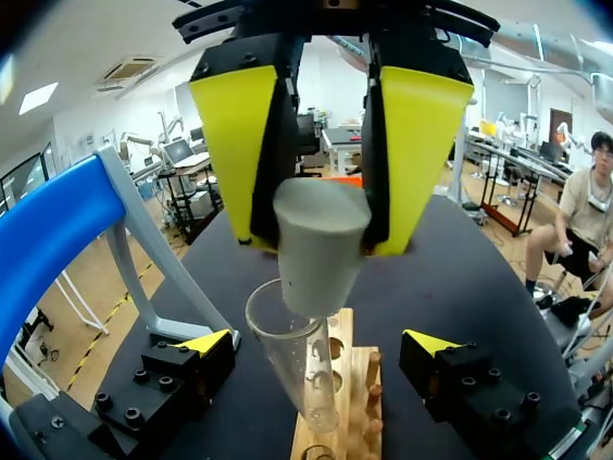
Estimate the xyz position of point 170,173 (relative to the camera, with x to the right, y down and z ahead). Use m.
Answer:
(-1.146, -0.497, 1.663)

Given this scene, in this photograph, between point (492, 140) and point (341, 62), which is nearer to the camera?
point (492, 140)

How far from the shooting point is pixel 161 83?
147.67 inches

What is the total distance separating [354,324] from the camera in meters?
0.28

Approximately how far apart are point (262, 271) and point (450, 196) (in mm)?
2360

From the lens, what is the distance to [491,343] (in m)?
0.20

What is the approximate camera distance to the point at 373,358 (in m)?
0.16

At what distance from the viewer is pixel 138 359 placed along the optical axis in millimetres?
236

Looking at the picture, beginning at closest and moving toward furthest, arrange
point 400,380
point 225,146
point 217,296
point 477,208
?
1. point 225,146
2. point 400,380
3. point 217,296
4. point 477,208

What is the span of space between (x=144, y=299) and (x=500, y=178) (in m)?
4.65

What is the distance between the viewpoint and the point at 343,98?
433.1cm

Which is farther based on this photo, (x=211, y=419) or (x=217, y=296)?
(x=217, y=296)

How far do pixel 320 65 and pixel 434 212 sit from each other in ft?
16.04

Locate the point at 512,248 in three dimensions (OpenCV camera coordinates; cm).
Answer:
(185.2, 11.7, 145.9)

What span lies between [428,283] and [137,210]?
39.8 cm

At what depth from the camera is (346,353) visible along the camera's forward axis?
0.16m

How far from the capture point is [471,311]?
258mm

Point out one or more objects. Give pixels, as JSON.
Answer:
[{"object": "clear glass test tube", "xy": [295, 357]}, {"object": "grey tapered stopper", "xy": [317, 244]}]
